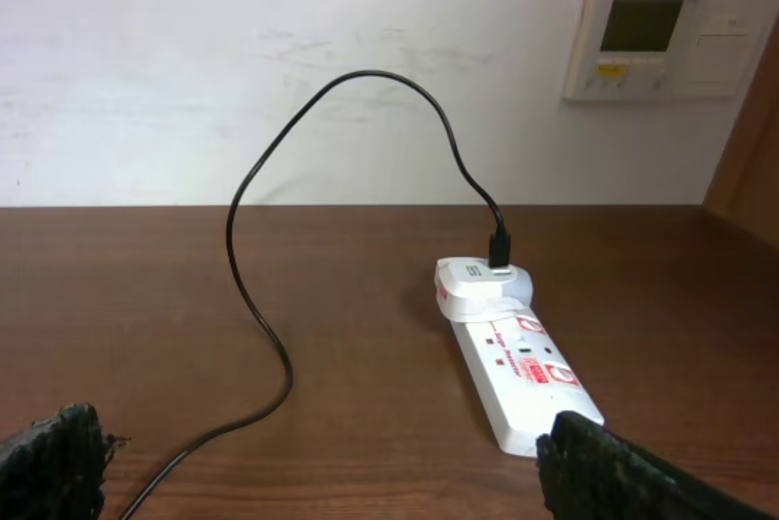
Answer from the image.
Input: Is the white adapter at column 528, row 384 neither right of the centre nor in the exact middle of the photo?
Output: No
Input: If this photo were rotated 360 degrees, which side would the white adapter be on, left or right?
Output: Right
